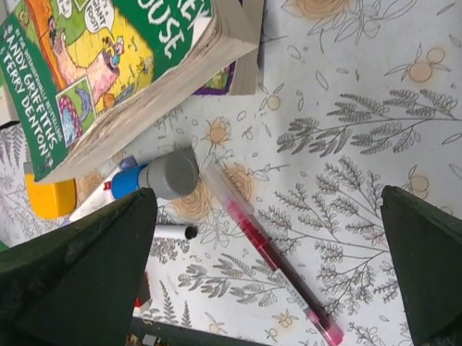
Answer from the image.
To put the red pen at (238, 205) where the floral cloth at (461, 50) is, should it go right or left in the photo?
=> right
On screen, relative to the red pen at (238, 205), is the floral cloth at (461, 50) up or down?
=> up
Would the gripper fingertips overshoot the red pen at (238, 205) given a forward move of 3 cm? True or false?
=> false
